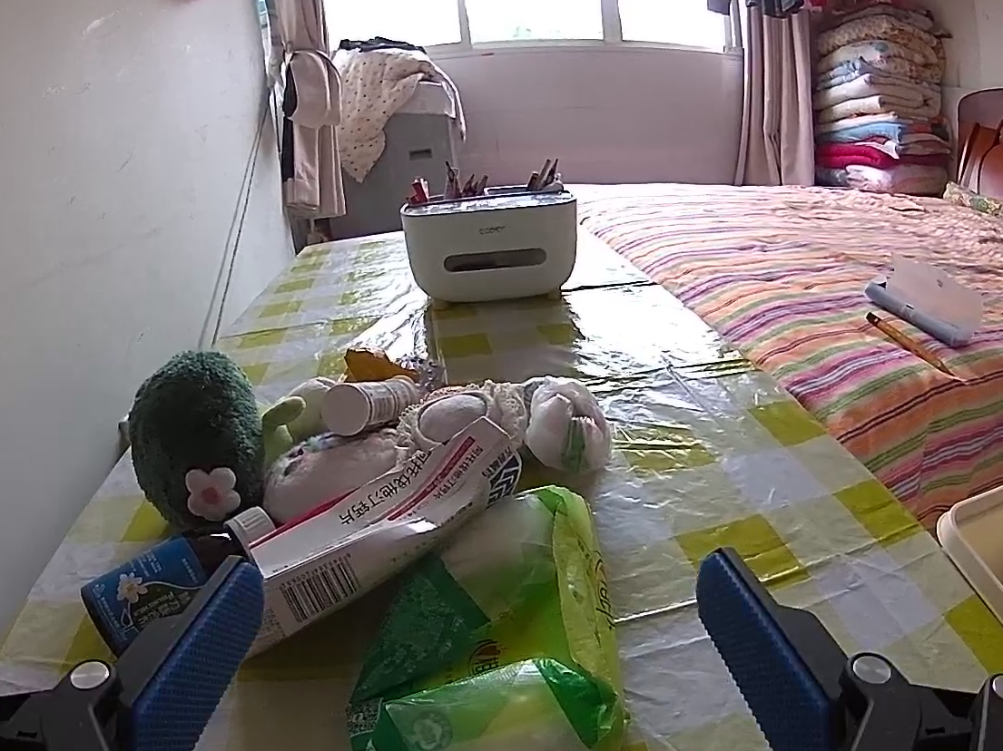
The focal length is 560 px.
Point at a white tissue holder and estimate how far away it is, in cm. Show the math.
Pixel: (490, 248)
Endpoints: (407, 254), (577, 235)
Apparent size = √((577 - 407)² + (254 - 235)²) = 171 px
Real size ≈ 19.5 cm
Depth = focal length · real size / apparent size = 560 · 19.5 / 171 = 63.9 cm
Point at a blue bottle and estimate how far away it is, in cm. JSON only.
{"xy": [145, 588], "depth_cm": 22.3}
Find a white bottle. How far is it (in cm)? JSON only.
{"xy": [372, 404], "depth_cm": 30.8}
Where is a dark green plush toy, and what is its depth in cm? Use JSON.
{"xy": [200, 438], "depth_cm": 28.3}
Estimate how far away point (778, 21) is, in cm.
209.2
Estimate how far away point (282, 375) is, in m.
0.531
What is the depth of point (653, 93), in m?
2.515
